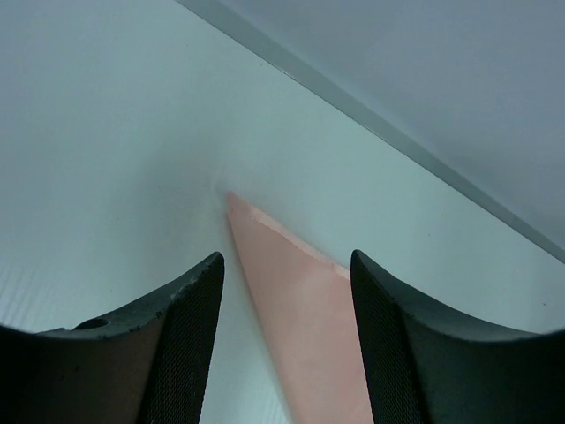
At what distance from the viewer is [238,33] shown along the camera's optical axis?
269mm

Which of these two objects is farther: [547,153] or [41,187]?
[547,153]

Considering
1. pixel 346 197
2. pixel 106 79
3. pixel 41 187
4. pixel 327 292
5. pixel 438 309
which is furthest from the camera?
pixel 346 197

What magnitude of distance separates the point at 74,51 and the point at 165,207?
0.11m

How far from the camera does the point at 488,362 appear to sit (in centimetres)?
4.7

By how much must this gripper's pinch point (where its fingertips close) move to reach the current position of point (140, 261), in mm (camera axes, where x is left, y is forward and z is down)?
(89, 65, 11)

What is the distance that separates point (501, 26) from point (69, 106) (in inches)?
10.90

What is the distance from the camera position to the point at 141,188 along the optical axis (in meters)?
0.22

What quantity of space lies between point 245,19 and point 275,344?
0.813 feet

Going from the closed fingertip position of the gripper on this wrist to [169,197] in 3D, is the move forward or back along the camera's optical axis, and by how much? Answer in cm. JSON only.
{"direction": "forward", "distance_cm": 7.9}

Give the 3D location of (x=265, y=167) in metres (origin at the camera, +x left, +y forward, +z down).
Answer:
(0.017, 0.269, -0.036)

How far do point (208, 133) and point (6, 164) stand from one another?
0.12 meters

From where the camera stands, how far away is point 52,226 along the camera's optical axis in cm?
19.3

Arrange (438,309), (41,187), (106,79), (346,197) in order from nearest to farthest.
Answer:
(438,309) < (41,187) < (106,79) < (346,197)

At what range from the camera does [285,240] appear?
269mm

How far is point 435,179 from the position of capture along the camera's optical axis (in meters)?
0.38

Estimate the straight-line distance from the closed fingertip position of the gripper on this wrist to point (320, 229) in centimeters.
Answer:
14.4

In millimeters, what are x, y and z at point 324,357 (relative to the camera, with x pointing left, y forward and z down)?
(-30, 276, 114)

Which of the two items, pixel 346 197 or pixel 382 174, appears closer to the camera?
pixel 346 197

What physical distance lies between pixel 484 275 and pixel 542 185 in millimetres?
120

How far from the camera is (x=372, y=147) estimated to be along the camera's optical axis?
1.099ft

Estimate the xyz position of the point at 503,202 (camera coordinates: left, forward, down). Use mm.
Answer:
(-278, 441, -14)

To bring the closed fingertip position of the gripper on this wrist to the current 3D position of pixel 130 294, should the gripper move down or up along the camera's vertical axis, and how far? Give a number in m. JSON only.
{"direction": "down", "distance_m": 0.030}

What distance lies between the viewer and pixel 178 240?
0.23 meters

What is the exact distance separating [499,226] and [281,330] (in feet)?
1.11

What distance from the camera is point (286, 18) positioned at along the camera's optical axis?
0.26m
